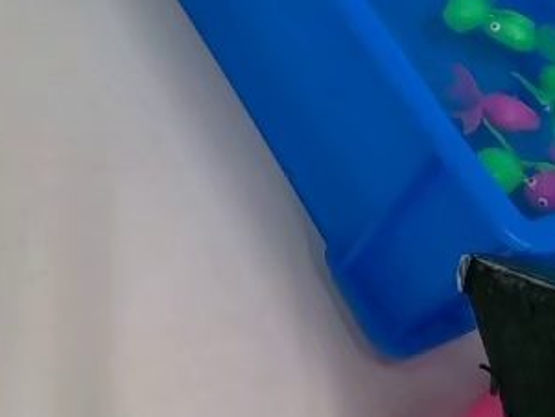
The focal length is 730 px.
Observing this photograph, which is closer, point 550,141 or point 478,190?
point 478,190

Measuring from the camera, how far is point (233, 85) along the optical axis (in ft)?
1.014

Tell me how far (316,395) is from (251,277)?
4.8 centimetres

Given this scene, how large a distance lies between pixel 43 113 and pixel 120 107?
0.103ft

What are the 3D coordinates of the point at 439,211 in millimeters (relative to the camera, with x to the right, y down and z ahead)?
(46, 1, 219)

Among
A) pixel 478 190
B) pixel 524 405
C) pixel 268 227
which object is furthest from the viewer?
pixel 268 227

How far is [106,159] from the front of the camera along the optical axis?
27.3 cm

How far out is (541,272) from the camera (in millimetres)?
91

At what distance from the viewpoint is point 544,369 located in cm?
8.4

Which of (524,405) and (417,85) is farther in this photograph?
(417,85)

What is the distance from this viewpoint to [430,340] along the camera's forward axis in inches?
10.09

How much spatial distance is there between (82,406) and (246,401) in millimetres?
55

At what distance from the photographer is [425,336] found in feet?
0.843

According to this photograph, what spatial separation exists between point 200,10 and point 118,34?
0.118 feet

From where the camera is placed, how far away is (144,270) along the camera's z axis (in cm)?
25.2

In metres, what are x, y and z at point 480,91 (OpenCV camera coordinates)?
(0.087, -0.051, 0.337)

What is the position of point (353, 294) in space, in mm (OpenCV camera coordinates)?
(27, 31, 266)

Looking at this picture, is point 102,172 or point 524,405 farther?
point 102,172

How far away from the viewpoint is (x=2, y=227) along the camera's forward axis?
243mm

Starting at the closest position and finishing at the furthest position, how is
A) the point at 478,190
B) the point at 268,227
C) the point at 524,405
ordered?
1. the point at 524,405
2. the point at 478,190
3. the point at 268,227

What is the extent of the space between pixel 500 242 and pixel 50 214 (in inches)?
5.86

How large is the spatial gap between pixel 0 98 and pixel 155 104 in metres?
0.062

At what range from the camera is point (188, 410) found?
23.0cm
